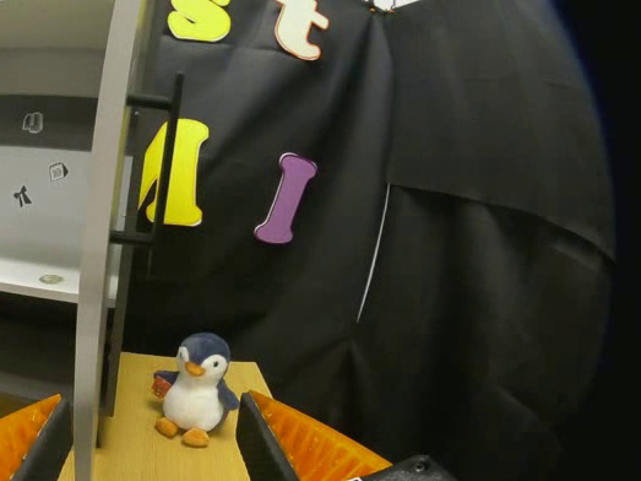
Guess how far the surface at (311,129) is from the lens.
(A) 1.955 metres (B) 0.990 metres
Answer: B
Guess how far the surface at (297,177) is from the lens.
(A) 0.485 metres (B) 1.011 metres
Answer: B
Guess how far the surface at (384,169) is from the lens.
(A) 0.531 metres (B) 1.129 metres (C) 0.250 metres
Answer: B
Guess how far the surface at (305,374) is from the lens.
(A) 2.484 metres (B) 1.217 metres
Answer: B
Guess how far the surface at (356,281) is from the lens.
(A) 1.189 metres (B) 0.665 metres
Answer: A
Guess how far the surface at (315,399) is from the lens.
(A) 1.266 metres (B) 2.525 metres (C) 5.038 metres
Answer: A
